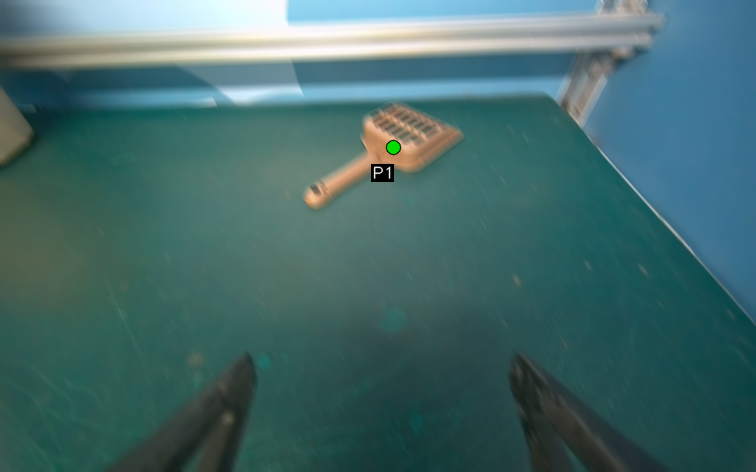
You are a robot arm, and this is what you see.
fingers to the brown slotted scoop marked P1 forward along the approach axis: 0.235 meters
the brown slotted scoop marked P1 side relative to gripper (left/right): right
